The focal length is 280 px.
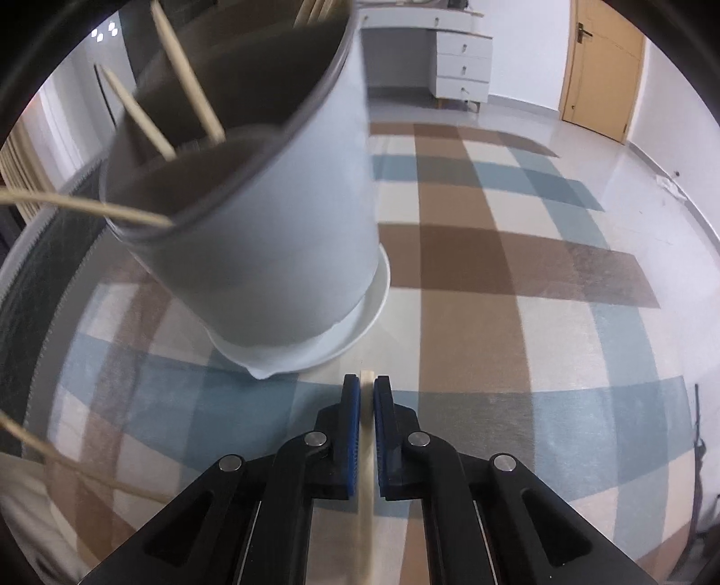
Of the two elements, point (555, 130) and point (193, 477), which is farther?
point (555, 130)

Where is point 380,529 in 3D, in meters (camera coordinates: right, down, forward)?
(0.006, 0.098, 0.097)

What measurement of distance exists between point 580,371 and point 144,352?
0.971ft

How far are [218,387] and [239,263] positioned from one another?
0.343ft

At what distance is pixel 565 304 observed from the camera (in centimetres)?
15.3

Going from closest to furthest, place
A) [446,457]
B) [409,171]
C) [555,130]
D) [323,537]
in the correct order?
[446,457] < [323,537] < [409,171] < [555,130]

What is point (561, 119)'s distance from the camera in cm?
150.6

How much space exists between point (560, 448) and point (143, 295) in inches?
12.81

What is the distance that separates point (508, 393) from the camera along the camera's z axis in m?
0.127

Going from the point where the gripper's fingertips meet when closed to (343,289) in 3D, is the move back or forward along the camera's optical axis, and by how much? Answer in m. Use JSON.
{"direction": "back", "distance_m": 0.021}

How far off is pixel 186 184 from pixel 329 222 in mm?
51

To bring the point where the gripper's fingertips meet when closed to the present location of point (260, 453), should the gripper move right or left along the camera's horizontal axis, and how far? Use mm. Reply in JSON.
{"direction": "left", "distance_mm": 55}

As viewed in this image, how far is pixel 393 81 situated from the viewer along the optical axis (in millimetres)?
1520

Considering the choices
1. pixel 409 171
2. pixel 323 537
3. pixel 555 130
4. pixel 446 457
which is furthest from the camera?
pixel 555 130

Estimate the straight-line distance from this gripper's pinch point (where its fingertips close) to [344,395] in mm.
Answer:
30

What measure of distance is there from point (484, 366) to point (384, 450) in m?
0.086

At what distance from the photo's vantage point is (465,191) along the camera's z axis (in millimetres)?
225

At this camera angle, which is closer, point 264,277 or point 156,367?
point 264,277

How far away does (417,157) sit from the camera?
0.873 ft

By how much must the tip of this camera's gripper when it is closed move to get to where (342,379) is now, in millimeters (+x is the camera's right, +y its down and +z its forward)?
(-14, -2, 11)

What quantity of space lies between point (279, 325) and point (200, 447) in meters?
0.094

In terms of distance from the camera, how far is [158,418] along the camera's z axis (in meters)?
0.130

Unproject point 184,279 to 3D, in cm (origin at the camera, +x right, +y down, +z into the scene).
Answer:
(-5.6, -1.0, 7.2)

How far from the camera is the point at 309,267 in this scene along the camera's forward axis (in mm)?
87

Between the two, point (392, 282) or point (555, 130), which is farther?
point (555, 130)

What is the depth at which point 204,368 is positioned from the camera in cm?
14.8

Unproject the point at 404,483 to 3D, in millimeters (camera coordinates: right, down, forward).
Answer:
(10, 46, 64)
